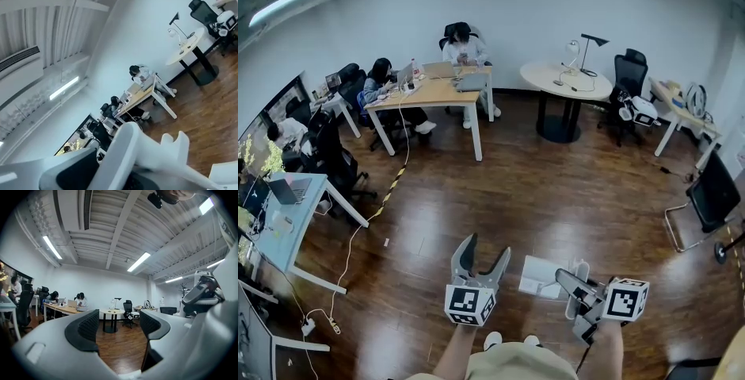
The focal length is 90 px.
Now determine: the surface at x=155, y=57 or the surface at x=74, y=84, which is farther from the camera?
The surface at x=74, y=84
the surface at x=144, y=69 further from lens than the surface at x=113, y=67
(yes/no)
No
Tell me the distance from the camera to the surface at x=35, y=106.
Roughly 7.2 ft
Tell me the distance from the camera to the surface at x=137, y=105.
Roughly 11.6 ft
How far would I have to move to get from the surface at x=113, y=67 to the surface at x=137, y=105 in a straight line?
Roughly 5.5 ft
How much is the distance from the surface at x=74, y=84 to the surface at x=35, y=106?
Roughly 5.3 ft
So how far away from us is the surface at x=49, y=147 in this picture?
Roughly 7.5 ft
